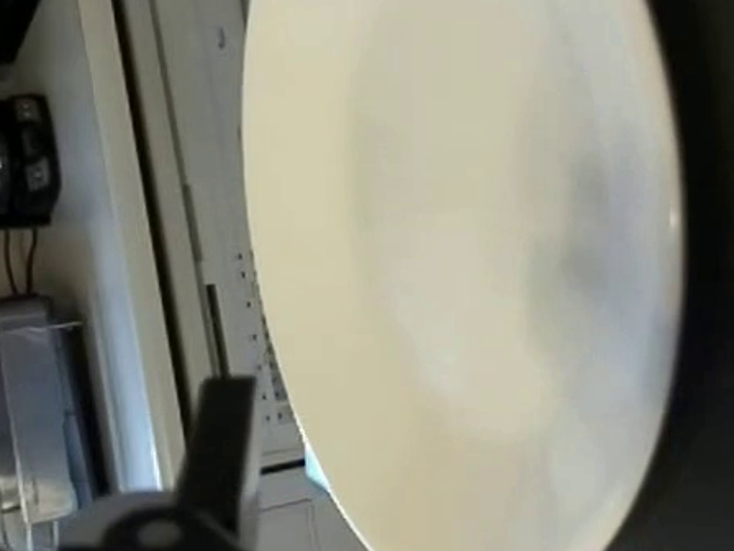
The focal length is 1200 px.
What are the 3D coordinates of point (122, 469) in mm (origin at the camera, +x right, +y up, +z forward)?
(-320, -254, 1558)

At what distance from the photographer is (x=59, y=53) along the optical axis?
150.2cm

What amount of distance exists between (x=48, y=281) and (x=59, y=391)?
0.811 ft

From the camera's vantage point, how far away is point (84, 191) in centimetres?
151.1

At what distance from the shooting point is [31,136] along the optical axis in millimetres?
1662

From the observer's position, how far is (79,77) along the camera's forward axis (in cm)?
143.2

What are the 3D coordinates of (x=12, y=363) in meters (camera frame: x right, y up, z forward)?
(-0.478, -0.118, 1.602)

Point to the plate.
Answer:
(467, 187)

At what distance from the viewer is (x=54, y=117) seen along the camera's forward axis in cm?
159.5

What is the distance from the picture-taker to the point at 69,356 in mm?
1612

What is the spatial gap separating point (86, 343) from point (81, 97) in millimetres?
358

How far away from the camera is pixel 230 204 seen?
1448 millimetres

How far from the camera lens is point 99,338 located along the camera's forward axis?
61.66 inches

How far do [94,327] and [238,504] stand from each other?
58.68 inches
